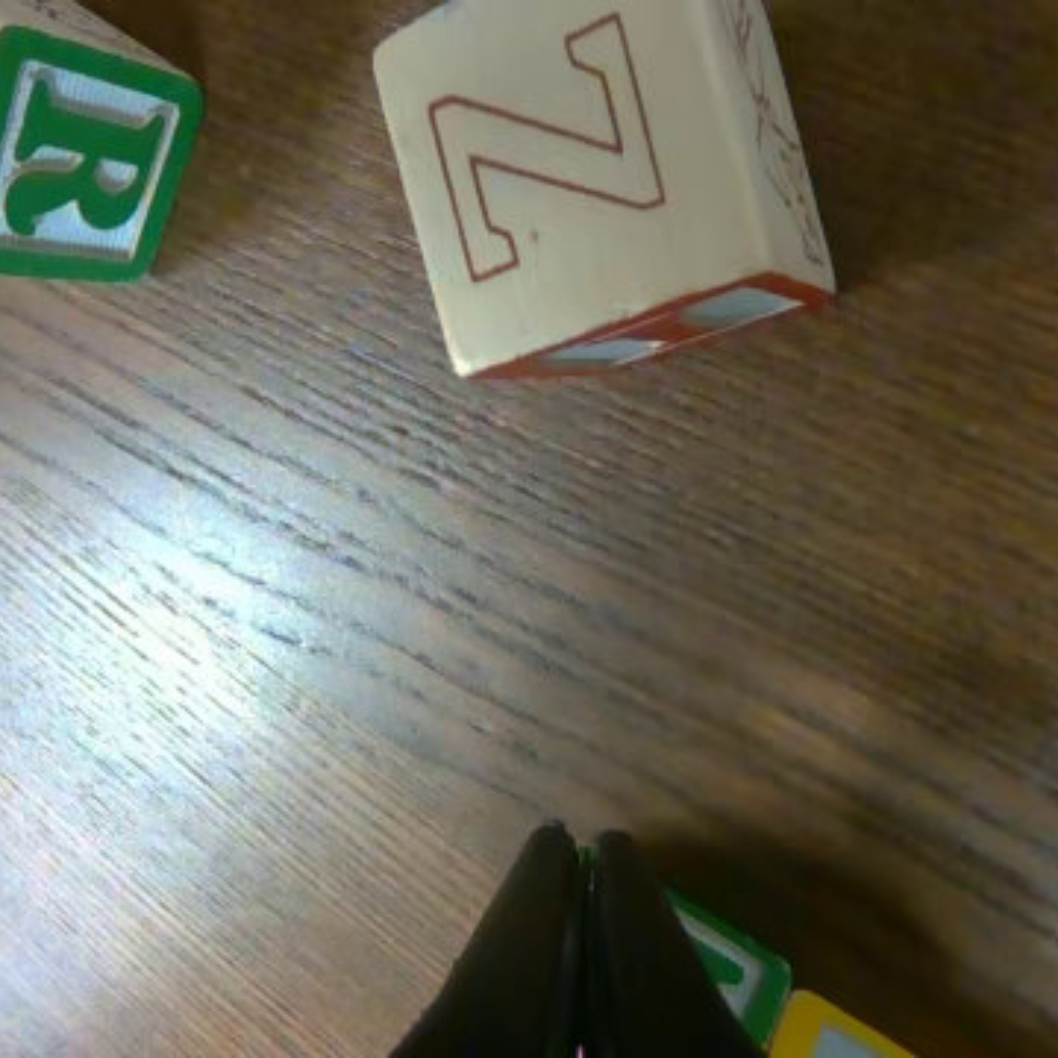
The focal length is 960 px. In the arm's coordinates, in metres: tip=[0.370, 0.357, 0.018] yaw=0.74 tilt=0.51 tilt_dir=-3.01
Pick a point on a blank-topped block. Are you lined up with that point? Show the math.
Blank-topped block: at (1, 121)
Going straight down, the gripper lands at: (659, 785)
Gap right in the image ≈ -0.071 m
Gap up in the image ≈ 0.078 m
Image right, in the arm's axes = (cos(yaw), sin(yaw)) = (cos(0.74), sin(0.74)) = (0.738, 0.674)
Image up, in the arm's axes = (-sin(yaw), cos(yaw)) = (-0.674, 0.738)
Move = gap right × image right + gap up × image up = -0.071 × (0.738, 0.674) + 0.078 × (-0.674, 0.738) = (-0.105, 0.010) m
Target = tip + move = (0.370, 0.357) + (-0.105, 0.010) = (0.265, 0.367) m
Distance to move = √((-0.105)² + 0.010²) = 0.105 m
Lined up (within 0.02 m)? 0.105 ≥ 0.02, so no
